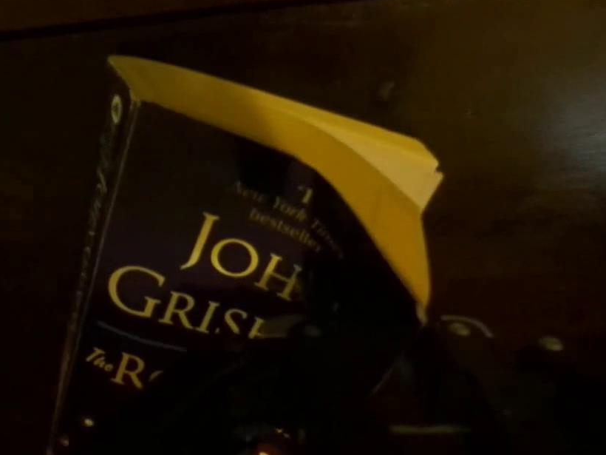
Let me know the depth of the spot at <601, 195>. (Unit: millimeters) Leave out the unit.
214
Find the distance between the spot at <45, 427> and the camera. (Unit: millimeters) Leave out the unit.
262
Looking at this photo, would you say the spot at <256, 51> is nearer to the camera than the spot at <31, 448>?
Yes.
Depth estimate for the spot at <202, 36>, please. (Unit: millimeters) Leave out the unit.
166
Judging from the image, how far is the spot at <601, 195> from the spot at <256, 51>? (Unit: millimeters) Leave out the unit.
141
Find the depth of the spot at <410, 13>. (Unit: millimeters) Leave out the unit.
169
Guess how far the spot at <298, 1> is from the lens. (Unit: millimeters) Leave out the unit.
164
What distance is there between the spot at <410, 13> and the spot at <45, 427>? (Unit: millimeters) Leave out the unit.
250
